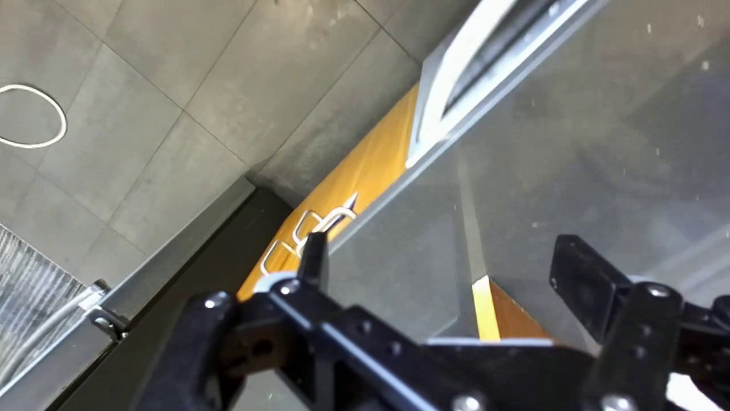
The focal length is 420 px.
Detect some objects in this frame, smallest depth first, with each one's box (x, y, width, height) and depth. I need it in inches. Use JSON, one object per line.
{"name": "white cable", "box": [406, 0, 111, 168], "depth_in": 15.4}
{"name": "gray striped rug", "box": [0, 225, 84, 148], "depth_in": 73.2}

